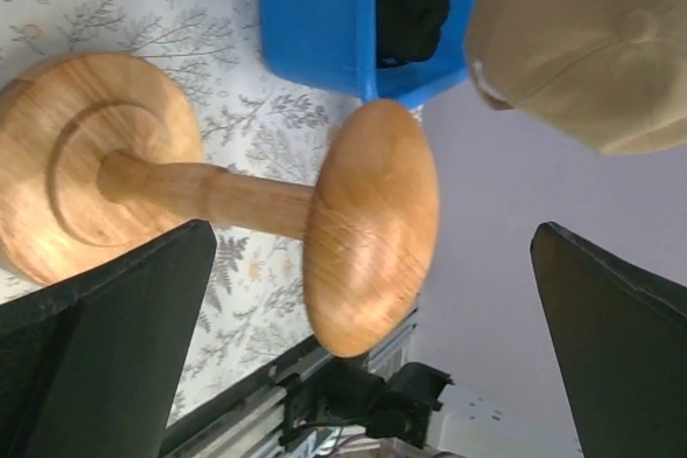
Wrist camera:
Prompt: Which side of centre, left or right, is the only one the tan hat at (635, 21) is present in?
Response: right

Prompt: If a divider is placed between the tan hat and the round wooden disc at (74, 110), on which side of it in the image does the round wooden disc end up, left or right?
Response: left

Prompt: Turning the photo upside down by flipping it top to bottom, on which side would the round wooden disc appear, right or left?
Response: left

